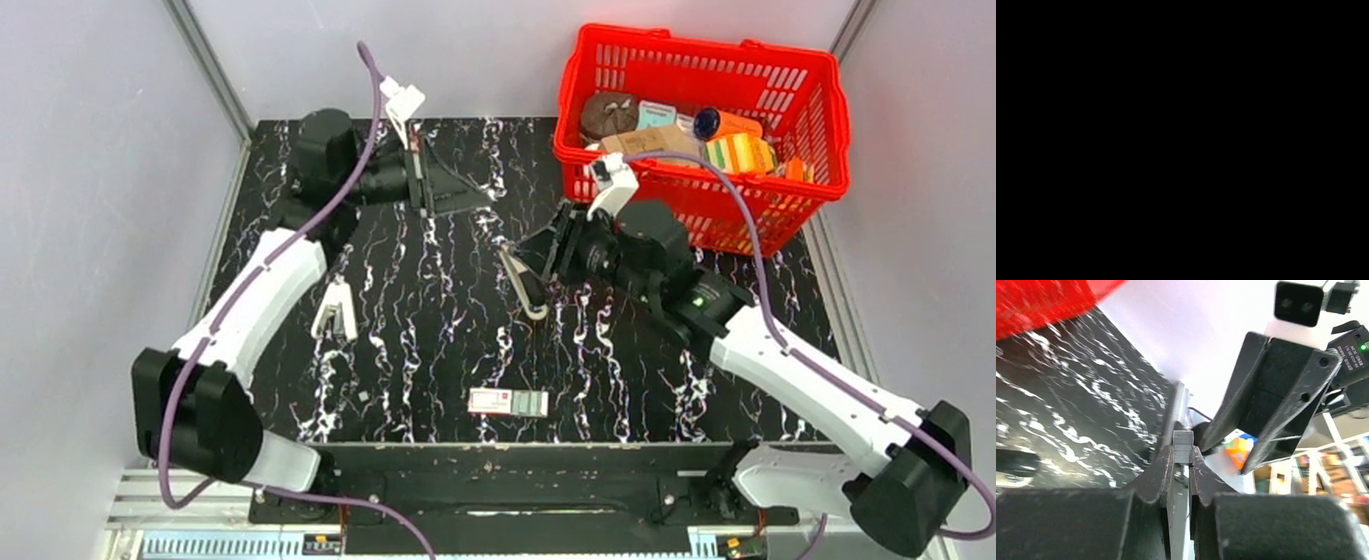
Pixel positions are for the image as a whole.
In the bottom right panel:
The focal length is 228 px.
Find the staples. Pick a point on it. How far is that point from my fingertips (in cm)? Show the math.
Where the fingertips would meet: at (1180, 451), depth ~ 14.9 cm
Staples: at (1182, 443), depth ~ 14.6 cm
Forward = object depth - fingertip depth = 14.6 - 14.9 = -0.3 cm
Right of the fingertips ~ 0.2 cm
Down from the fingertips ~ -0.6 cm
Total distance = sqrt(forward**2 + right**2 + down**2) = sqrt((-0.3)**2 + 0.2**2 + (-0.6)**2) = 0.7 cm
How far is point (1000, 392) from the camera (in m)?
0.357
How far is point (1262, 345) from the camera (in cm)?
21.3
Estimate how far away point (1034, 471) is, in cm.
34.9
